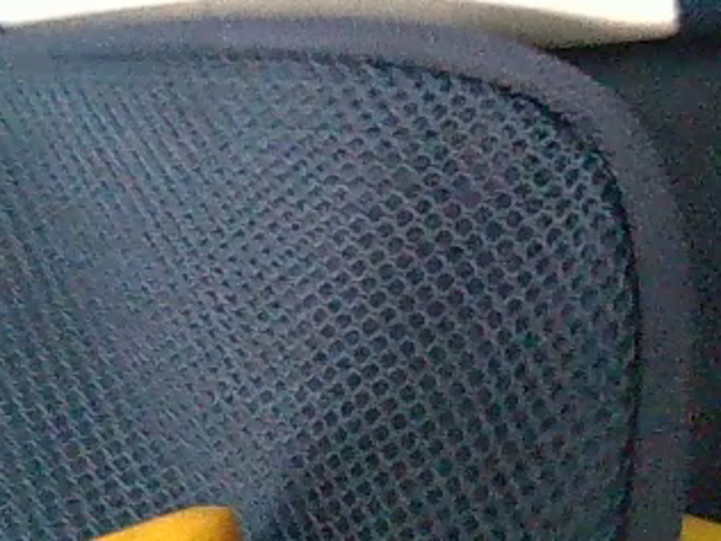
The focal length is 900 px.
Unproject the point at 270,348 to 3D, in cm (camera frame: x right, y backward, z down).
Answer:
(-0.9, -9.5, 0.8)

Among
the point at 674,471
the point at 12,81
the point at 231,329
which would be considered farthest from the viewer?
the point at 12,81

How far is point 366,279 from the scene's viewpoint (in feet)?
0.296

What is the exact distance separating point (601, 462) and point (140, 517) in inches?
2.03

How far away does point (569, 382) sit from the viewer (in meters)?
0.079

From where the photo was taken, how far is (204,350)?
99 millimetres

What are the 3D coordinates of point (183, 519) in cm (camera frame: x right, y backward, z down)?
(-1.7, -8.8, 2.3)

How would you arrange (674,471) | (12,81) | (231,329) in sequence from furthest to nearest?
1. (12,81)
2. (231,329)
3. (674,471)

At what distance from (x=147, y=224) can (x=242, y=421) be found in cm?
2.7

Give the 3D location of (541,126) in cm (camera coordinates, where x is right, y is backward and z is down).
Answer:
(1.7, -8.4, -1.4)

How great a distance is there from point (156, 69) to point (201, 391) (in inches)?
1.59

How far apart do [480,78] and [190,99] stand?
3.7 centimetres

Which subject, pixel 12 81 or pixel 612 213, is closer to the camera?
pixel 612 213

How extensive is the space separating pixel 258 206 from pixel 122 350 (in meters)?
0.024

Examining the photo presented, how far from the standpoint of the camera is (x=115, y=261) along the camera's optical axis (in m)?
0.108

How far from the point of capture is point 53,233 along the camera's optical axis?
4.47 inches

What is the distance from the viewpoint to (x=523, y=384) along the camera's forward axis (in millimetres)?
81

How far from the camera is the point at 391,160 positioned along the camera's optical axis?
9.1cm

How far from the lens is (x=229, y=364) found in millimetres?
97

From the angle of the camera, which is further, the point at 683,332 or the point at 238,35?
the point at 238,35

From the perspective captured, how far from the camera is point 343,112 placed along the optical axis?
9.5 centimetres
